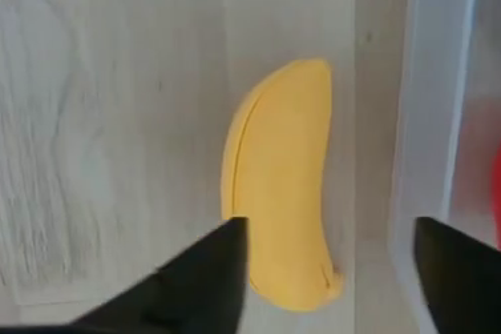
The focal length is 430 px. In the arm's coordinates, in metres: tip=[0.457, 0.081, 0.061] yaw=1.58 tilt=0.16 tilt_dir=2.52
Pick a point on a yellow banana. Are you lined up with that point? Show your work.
Yellow banana: at (275, 149)
Spot straight below the gripper: (316, 197)
Error right in the image ~ -0.014 m
Error up in the image ~ 0.017 m
Image right, in the arm's axes = (cos(yaw), sin(yaw)) = (cos(1.58), sin(1.58)) = (-0.009, 1.000)
Image up, in the arm's axes = (-sin(yaw), cos(yaw)) = (-1.000, -0.009)
Move = error right * image right + error up * image up = -0.014 * (-0.009, 1.000) + 0.017 * (-1.000, -0.009) = (-0.017, -0.014) m
New position = tip + move = (0.457, 0.081) + (-0.017, -0.014) = (0.440, 0.067) m
Distance to move = sqrt((-0.017)**2 + (-0.014)**2) = 0.022 m
Lined up (within 0.02 m)? 0.022 >= 0.02, so no
